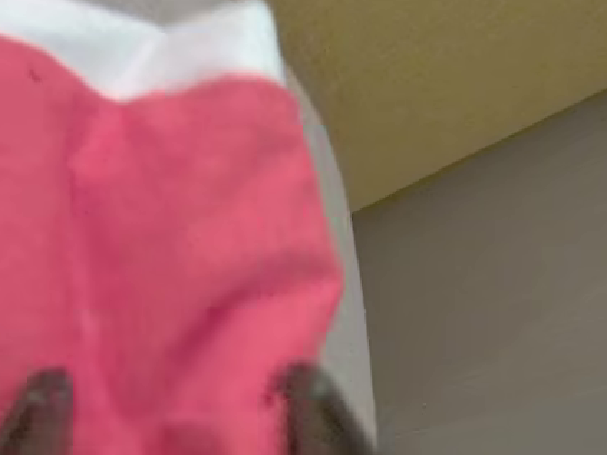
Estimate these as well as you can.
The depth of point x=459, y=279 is 56.2 centimetres.
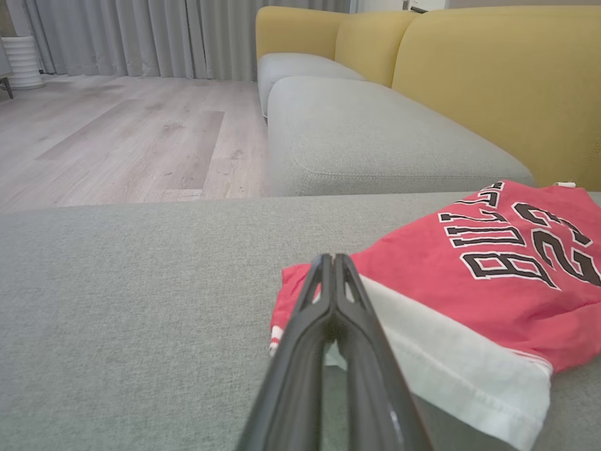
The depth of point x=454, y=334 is 12.2 centimetres.
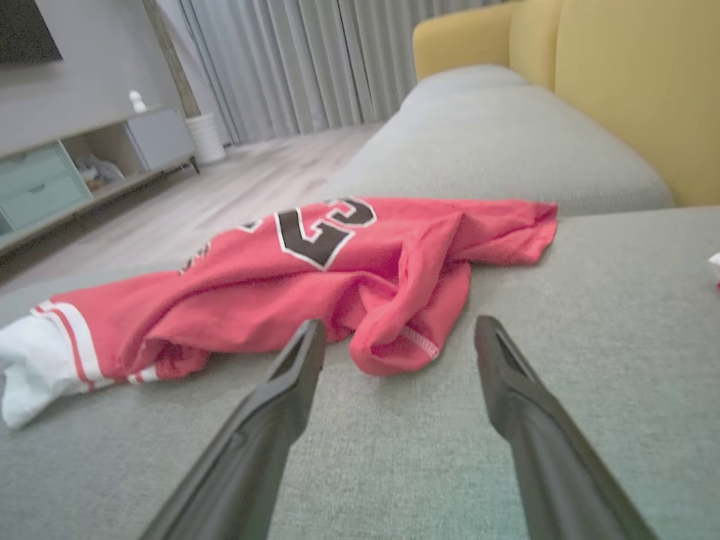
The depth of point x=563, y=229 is 31.3 centimetres.
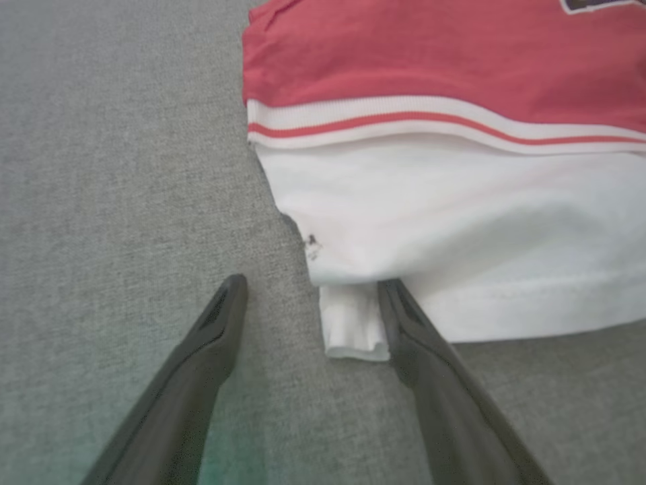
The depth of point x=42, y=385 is 8.5 centimetres.
